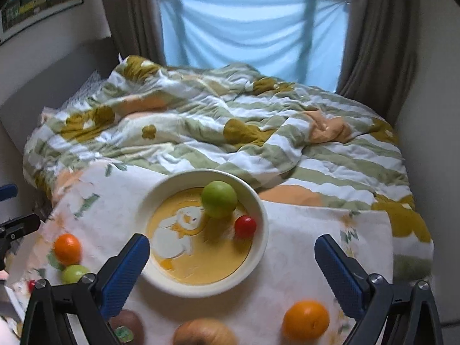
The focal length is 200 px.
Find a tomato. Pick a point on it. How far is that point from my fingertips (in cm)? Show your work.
Where the fingertips would meet: at (232, 234), depth ≈ 12.9 cm
Tomato: at (245, 227), depth ≈ 26.2 cm
Forward = object depth - fingertip depth = 26.2 - 12.9 = 13.3 cm
Right of the fingertips ≈ 1.9 cm
Down from the fingertips ≈ 2.7 cm
Total distance = sqrt(forward^2 + right^2 + down^2) = sqrt(13.3^2 + 1.9^2 + 2.7^2) = 13.7 cm
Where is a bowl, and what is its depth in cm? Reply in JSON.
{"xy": [191, 179], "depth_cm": 32.7}
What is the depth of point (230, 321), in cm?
20.7
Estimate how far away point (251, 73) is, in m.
1.031
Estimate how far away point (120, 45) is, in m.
1.109
